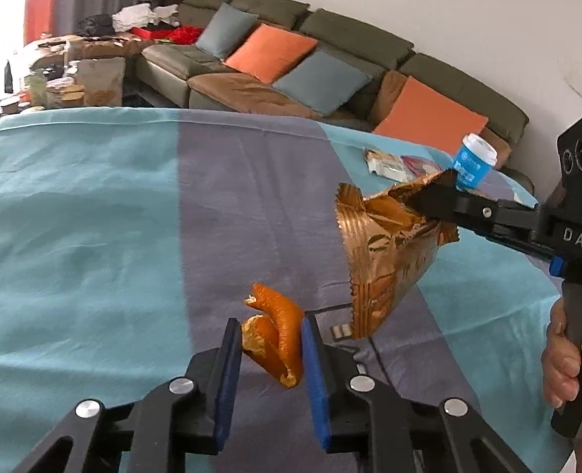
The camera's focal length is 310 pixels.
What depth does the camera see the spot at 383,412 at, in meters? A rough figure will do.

About 0.07 m.

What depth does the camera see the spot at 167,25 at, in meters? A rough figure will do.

About 2.06 m.

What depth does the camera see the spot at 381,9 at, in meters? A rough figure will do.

About 1.47 m.

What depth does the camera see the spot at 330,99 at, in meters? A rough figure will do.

About 1.42 m.

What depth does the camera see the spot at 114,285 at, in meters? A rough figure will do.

About 0.14 m.

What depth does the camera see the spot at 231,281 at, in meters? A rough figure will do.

About 0.17 m.

